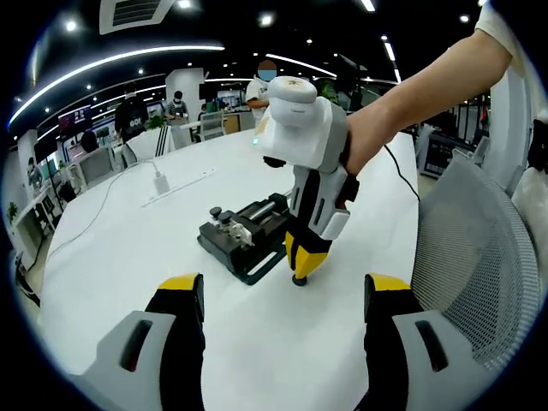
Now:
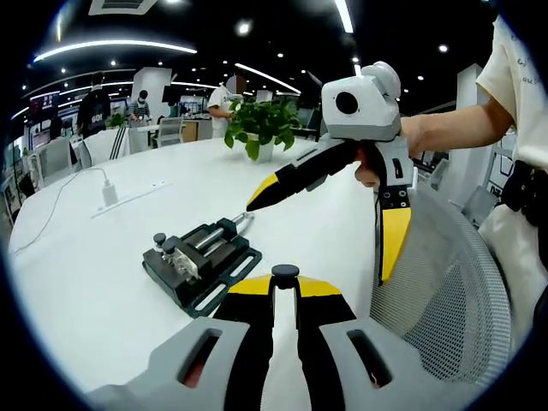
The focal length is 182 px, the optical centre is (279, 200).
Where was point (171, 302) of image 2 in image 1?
[224, 269]
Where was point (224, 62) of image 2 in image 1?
[255, 54]
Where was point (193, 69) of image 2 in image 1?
[225, 65]
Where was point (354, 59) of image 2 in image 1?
[383, 37]
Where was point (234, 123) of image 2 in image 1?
hidden
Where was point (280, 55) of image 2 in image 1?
[309, 41]
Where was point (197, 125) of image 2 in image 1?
[238, 117]
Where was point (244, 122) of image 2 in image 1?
hidden
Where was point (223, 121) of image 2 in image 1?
[263, 110]
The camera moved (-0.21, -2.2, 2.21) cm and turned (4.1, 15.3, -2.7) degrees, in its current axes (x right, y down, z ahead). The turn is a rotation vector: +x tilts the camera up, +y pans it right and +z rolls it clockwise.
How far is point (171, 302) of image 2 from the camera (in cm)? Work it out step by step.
Match in image 1: (224, 269)
Lens distortion: too large to triangulate
Depth ~ 17.3 cm
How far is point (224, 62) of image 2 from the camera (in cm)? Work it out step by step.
Match in image 1: (255, 54)
Lens distortion: too large to triangulate
Depth ~ 407.1 cm
